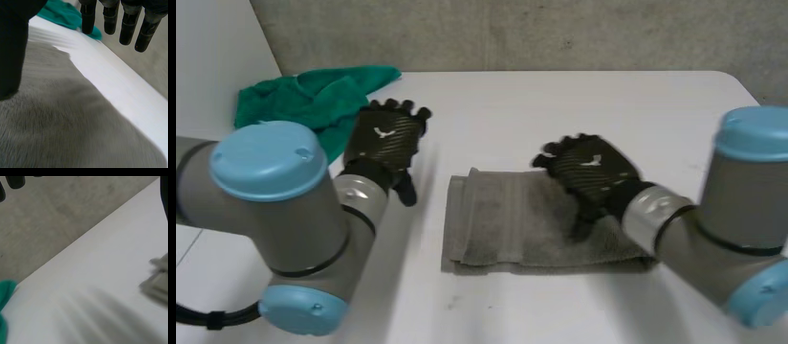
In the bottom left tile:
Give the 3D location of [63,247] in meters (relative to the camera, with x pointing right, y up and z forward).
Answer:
(-0.069, 0.041, 0.677)

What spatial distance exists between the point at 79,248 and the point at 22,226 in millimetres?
189

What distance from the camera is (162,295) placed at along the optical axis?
257mm

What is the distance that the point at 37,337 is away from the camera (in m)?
0.33

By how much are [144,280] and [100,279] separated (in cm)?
9.2

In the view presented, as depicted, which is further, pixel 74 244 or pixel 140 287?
pixel 74 244

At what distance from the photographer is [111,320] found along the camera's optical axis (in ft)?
0.89

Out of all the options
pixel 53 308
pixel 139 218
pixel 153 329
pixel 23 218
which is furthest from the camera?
pixel 23 218

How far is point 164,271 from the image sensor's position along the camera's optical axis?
0.958ft

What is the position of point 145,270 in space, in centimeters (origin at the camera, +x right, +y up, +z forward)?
(9.4, -1.5, 31.9)

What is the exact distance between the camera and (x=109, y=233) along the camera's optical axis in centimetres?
54.8

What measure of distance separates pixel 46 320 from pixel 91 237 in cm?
31.6

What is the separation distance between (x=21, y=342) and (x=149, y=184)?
681 mm

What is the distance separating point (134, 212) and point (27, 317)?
39.2cm

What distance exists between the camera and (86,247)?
0.56 meters

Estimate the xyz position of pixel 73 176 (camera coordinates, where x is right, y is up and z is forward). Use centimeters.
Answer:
(-3.5, 26.7, 64.6)

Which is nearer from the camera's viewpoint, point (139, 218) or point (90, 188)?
point (139, 218)

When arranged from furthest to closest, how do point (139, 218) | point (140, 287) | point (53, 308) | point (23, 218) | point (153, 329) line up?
point (23, 218), point (139, 218), point (53, 308), point (140, 287), point (153, 329)

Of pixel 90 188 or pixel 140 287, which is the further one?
pixel 90 188

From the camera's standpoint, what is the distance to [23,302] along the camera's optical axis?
48.4cm

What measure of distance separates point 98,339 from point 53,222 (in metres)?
0.46

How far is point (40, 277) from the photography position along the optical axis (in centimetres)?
57.5

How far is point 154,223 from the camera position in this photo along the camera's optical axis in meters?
0.43
